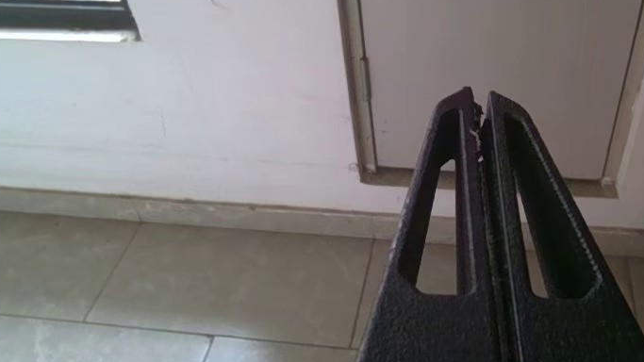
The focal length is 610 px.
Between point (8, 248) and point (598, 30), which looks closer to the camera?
point (598, 30)

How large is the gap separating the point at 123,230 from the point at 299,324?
554 millimetres

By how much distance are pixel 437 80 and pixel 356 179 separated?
1.066 ft

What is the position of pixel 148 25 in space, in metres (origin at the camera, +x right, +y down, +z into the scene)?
(-0.328, -0.301, 1.224)

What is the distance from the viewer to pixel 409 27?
1.12 meters

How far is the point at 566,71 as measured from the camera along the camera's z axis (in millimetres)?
1100

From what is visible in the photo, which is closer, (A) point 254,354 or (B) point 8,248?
(A) point 254,354

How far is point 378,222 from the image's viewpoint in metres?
1.47

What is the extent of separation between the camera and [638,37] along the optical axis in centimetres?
101.1

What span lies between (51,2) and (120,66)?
0.19 metres

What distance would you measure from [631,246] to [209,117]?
987mm

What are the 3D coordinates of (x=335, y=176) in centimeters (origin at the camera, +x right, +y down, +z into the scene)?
(3.4, -1.3, 140.8)

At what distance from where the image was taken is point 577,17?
3.333 ft

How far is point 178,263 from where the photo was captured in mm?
1551

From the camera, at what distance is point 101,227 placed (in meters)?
1.68

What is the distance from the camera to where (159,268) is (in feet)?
5.09

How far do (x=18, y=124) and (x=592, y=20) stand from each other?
1291 millimetres

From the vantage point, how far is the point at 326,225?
4.966ft

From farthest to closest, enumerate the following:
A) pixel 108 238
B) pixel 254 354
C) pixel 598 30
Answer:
pixel 108 238, pixel 254 354, pixel 598 30

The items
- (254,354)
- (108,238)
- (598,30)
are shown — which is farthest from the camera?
(108,238)

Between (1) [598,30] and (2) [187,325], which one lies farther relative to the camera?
(2) [187,325]

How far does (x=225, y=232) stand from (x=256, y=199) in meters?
0.14

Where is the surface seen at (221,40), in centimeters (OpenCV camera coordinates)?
(-19.0, -27.4, 120.8)
